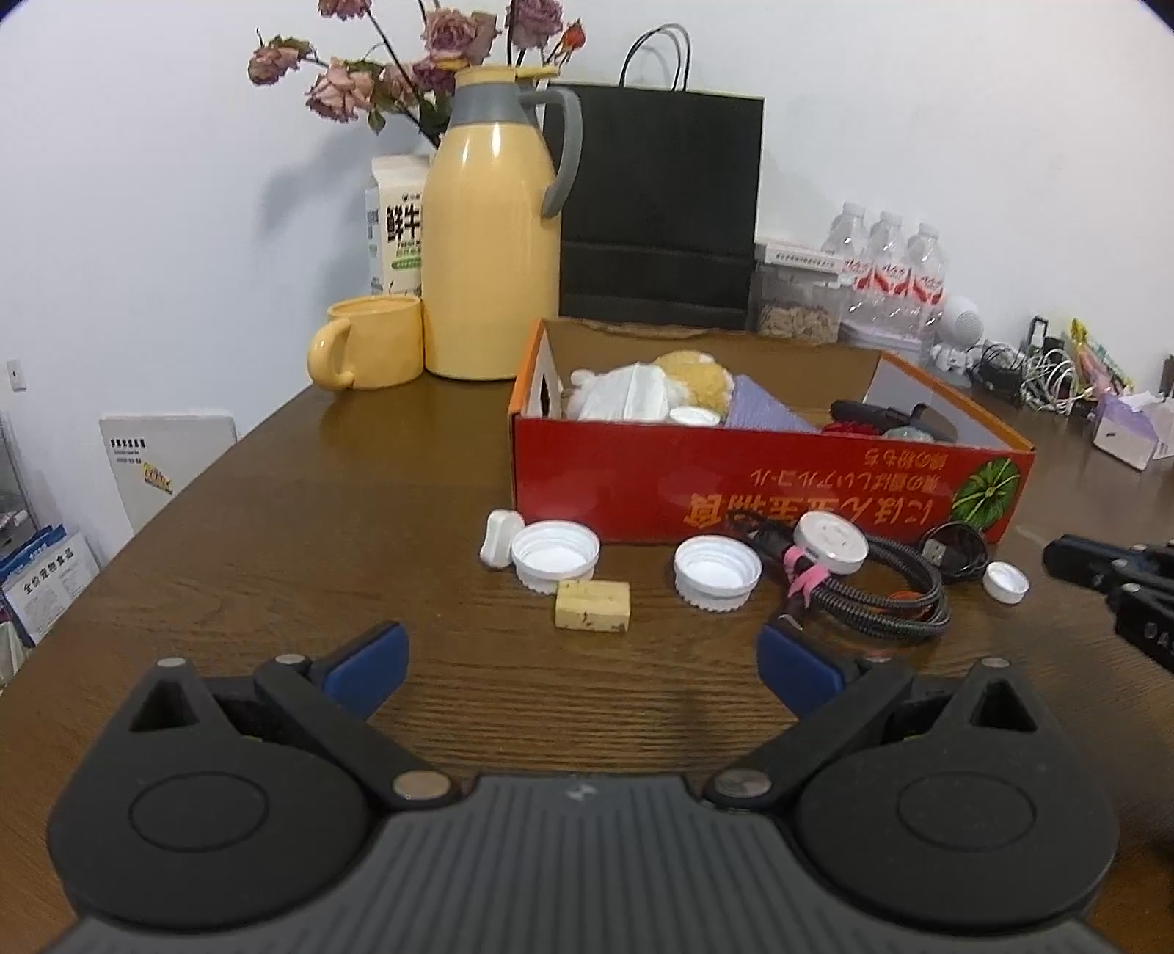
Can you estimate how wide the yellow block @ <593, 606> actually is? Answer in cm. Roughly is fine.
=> 3 cm
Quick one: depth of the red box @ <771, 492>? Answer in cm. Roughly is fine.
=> 27 cm
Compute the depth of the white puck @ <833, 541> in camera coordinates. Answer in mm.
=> 254 mm
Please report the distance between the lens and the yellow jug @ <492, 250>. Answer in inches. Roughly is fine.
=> 18 in
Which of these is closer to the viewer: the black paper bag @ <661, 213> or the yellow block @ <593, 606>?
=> the yellow block
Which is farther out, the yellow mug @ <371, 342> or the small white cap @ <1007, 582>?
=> the yellow mug
